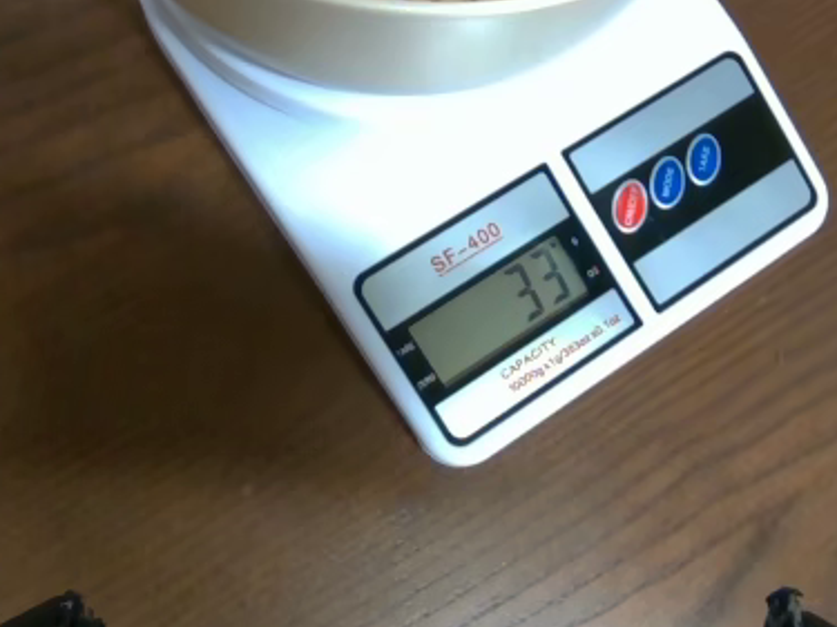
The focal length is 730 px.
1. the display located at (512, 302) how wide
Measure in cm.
I'd put it at 2.0 cm.
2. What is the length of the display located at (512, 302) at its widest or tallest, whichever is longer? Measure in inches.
I'd put the display located at (512, 302) at 2.0 in.
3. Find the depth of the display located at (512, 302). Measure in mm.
About 206 mm from the camera.
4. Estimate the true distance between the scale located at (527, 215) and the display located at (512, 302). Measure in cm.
Close to 2.6 cm.
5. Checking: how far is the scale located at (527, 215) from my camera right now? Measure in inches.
Somewhere near 8.2 in.
